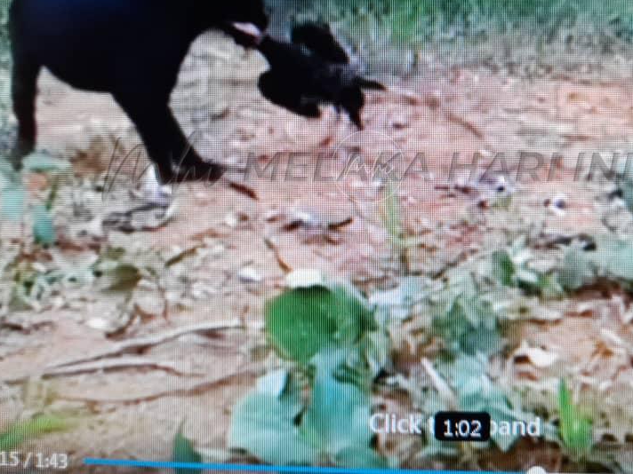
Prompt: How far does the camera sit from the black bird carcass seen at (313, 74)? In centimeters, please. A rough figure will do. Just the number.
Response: 491

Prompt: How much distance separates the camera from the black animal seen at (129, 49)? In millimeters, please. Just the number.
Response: 4876

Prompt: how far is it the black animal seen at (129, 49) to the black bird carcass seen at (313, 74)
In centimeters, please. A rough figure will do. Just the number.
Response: 68

